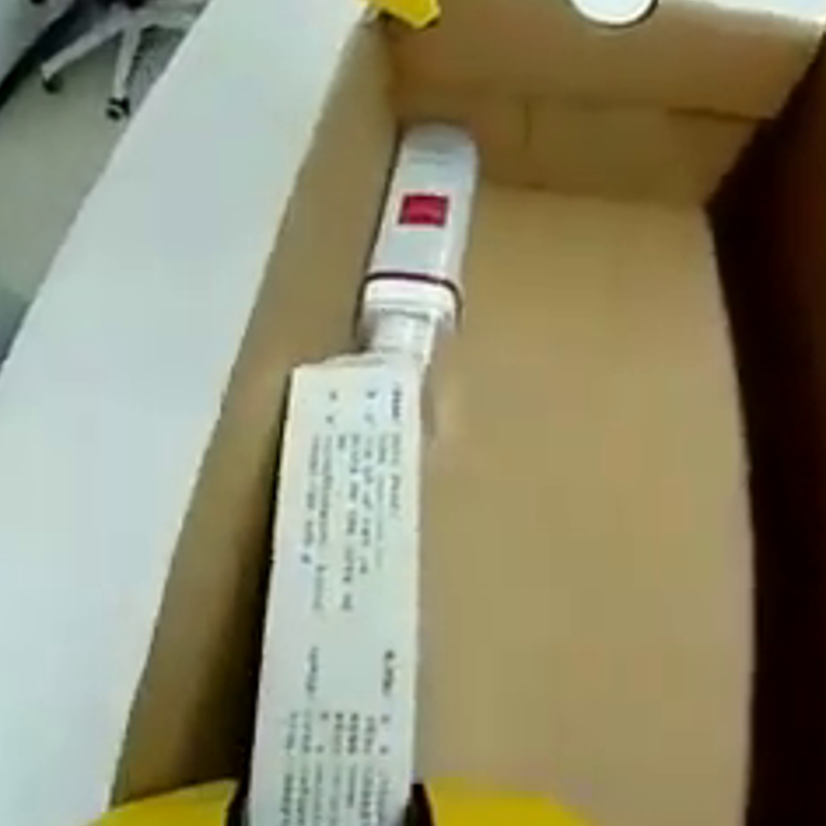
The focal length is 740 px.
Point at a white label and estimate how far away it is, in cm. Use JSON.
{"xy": [337, 694], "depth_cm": 11.9}
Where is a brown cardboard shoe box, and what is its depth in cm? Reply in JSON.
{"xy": [820, 572], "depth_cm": 16.2}
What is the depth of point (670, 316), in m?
0.224
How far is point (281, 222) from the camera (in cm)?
14.7
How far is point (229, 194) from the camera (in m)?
0.284
